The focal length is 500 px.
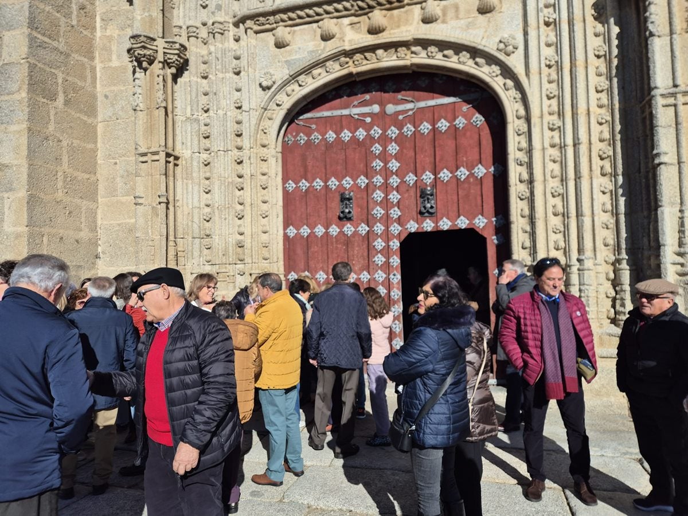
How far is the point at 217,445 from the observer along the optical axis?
2.41 meters

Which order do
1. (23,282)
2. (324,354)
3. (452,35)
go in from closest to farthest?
(23,282) → (324,354) → (452,35)

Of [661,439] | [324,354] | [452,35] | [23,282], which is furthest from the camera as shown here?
[452,35]

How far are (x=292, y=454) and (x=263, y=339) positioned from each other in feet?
3.07

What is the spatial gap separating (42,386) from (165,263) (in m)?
4.96

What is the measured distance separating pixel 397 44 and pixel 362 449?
521cm

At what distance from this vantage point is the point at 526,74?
20.5 ft

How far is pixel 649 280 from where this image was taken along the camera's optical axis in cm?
309

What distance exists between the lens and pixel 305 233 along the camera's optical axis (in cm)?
740

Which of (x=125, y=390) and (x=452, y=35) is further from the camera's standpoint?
(x=452, y=35)

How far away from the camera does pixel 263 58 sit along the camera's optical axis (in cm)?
730

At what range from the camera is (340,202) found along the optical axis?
23.9 ft

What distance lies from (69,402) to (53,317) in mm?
376

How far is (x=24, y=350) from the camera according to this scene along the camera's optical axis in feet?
6.78

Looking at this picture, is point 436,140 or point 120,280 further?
point 436,140

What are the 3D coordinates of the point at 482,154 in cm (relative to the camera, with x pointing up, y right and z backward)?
(139, 186, -676)

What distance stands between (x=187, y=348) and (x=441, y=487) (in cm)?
158

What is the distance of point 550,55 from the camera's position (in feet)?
20.0

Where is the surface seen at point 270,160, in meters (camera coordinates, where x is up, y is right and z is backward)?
(1.42, -1.06, -7.27)

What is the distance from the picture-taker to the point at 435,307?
273 cm

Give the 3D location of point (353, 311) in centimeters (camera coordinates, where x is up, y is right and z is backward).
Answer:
(-47, 8, -440)

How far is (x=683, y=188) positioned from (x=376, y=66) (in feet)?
13.2

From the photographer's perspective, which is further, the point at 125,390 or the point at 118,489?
the point at 118,489
